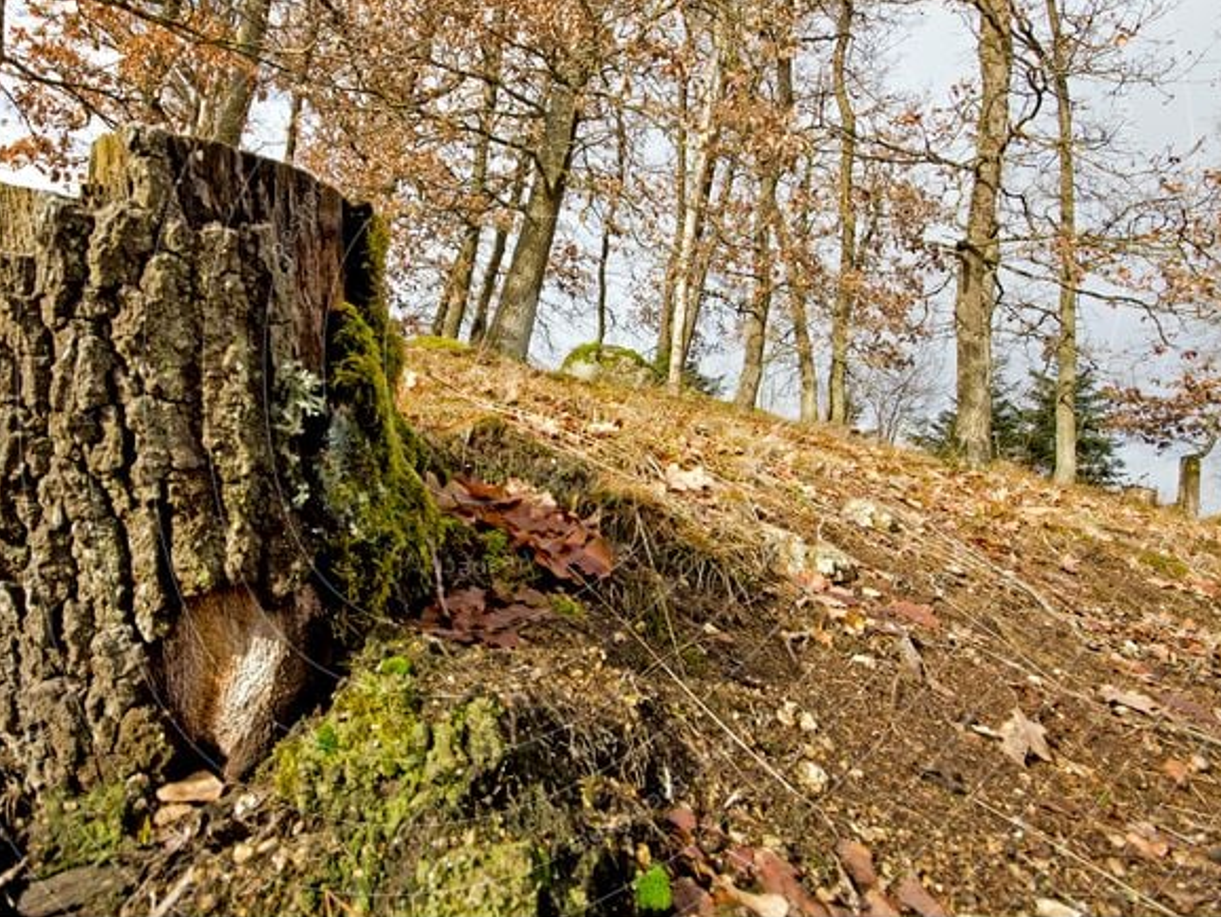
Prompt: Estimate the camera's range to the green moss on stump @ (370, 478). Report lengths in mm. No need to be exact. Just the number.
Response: 625

